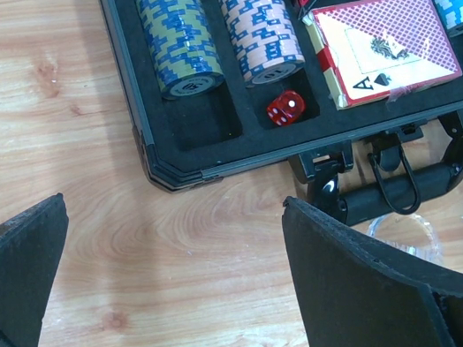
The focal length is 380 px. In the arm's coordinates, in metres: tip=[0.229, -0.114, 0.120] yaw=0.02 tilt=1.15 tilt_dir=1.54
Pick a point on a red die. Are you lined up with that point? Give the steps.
Red die: at (287, 108)
Spot straight below the gripper: (152, 228)
Gap right in the image ≈ 0.077 m
Gap up in the image ≈ 0.071 m
Image right, in the arm's axes = (cos(yaw), sin(yaw)) = (cos(0.02), sin(0.02)) = (1.000, 0.020)
Image up, in the arm's axes = (-sin(yaw), cos(yaw)) = (-0.020, 1.000)
Move = gap right · image right + gap up · image up = 0.077 · (1.000, 0.020) + 0.071 · (-0.020, 1.000) = (0.076, 0.073) m
Goal = tip + move = (0.229, -0.114) + (0.076, 0.073) = (0.305, -0.041) m
Distance to move = √(0.076² + 0.073²) = 0.105 m
Lined up (within 0.02 m)? 0.105 ≥ 0.02, so no
